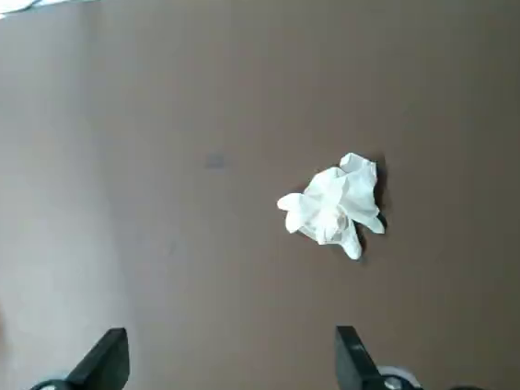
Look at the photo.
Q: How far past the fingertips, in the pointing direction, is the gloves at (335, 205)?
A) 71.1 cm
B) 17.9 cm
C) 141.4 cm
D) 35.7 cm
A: D
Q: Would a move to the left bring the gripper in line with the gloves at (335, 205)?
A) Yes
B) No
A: B
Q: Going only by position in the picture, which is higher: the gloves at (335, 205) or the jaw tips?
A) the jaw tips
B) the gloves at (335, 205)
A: B
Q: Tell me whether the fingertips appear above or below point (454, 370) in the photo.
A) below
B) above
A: B
